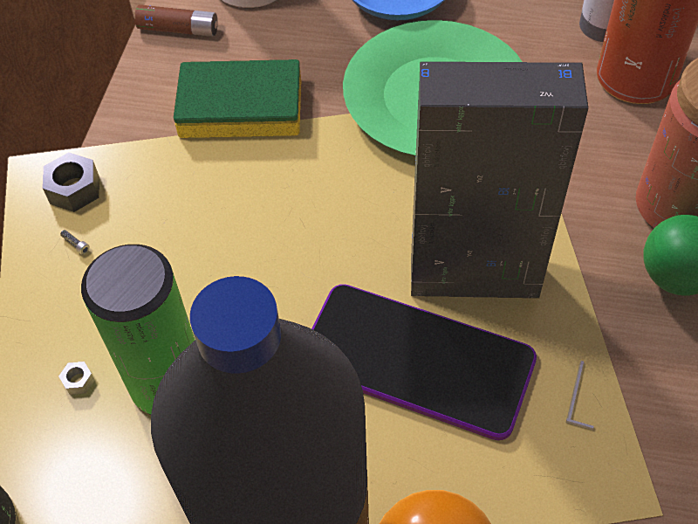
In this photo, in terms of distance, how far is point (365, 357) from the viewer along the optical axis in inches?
25.98

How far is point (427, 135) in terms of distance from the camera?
551 mm

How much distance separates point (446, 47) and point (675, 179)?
0.25 meters

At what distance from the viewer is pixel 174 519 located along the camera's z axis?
609mm

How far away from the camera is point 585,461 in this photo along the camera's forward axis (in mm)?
622

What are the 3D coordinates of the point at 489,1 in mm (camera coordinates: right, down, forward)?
(127, -235, 869)

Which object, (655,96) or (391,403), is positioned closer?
(391,403)

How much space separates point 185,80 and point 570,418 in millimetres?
407

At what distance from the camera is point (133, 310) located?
539mm

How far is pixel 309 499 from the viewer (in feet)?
1.22

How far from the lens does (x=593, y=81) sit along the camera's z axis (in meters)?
0.81

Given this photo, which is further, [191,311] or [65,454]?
[65,454]

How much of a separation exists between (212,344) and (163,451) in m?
0.08

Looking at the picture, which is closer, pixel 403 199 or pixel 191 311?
pixel 191 311

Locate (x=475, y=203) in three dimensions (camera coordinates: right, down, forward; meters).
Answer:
(0.079, -0.036, 0.602)

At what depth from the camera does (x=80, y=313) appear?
696mm

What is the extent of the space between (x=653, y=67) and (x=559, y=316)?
8.79 inches
